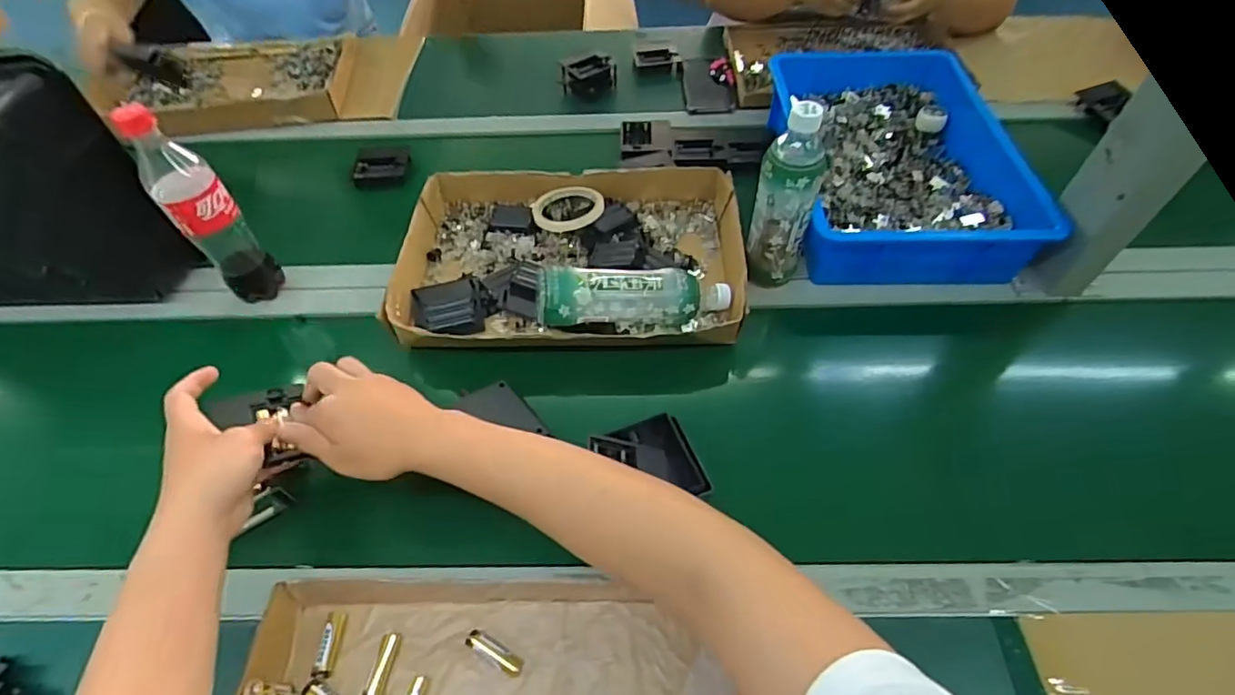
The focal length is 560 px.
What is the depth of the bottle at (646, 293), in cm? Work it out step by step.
Edge pixels: (539, 297), (732, 300)
True span ≈ 21.8 cm
Apparent span = √((732 - 539)² + (300 - 297)²) = 193 px
Depth = focal length · true span / apparent span = 560 · 21.8 / 193 = 63.3 cm
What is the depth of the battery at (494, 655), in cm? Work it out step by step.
Edge pixels: (469, 633), (521, 671)
True span ≈ 5.3 cm
Apparent span = √((521 - 469)² + (671 - 633)²) = 64 px
Depth = focal length · true span / apparent span = 560 · 5.3 / 64 = 46.4 cm
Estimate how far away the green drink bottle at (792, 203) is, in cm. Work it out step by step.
Edge pixels: (816, 101), (758, 285)
True span ≈ 21.0 cm
Apparent span = √((816 - 758)² + (285 - 101)²) = 193 px
Depth = focal length · true span / apparent span = 560 · 21.0 / 193 = 60.9 cm
